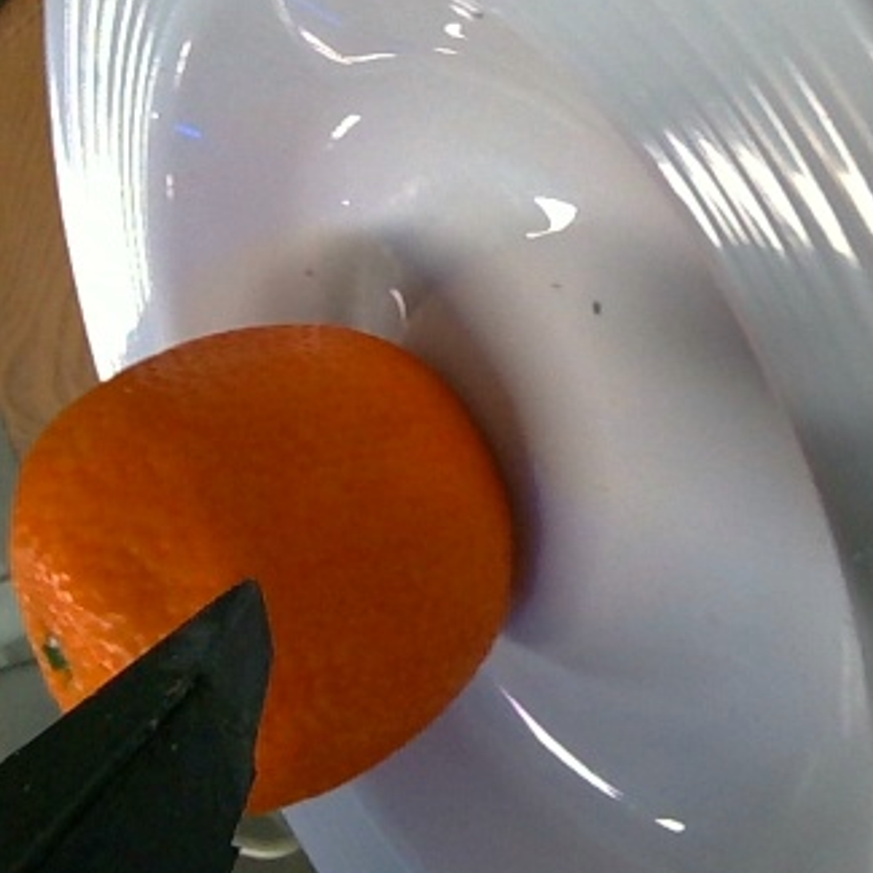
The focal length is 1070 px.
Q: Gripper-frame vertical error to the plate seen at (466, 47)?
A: Move the gripper 4.0 centimeters up.
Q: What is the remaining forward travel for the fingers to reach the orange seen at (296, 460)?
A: Something like 4.0 centimeters.
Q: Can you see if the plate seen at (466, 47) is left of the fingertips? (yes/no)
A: yes
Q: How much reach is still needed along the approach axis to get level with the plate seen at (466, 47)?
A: Roughly 5.0 centimeters.
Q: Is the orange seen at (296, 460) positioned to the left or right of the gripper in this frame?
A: Left, that's it.
